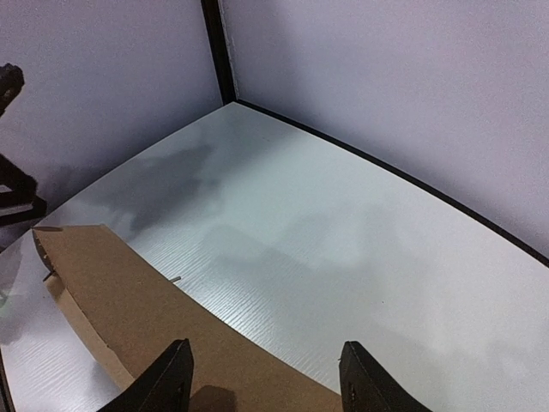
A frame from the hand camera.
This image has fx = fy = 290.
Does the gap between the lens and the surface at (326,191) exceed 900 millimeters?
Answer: No.
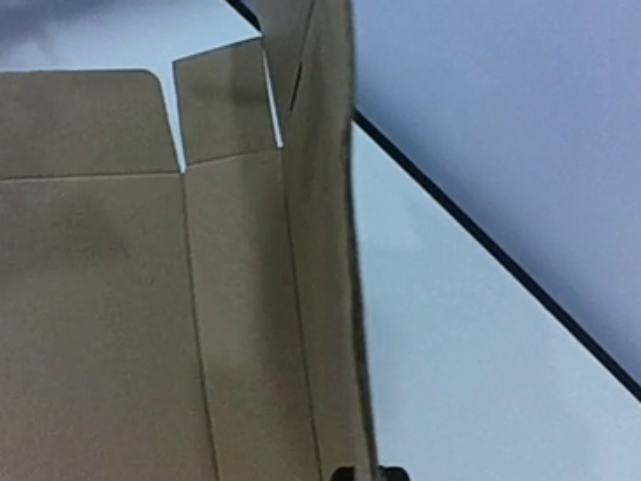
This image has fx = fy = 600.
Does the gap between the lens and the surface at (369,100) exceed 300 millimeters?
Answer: Yes.
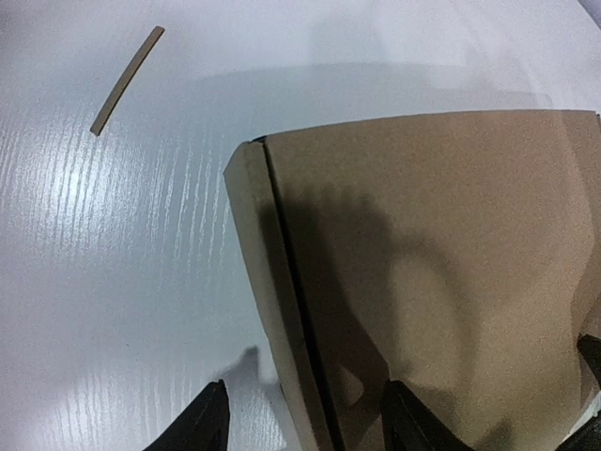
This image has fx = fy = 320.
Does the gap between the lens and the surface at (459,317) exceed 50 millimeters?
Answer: Yes.
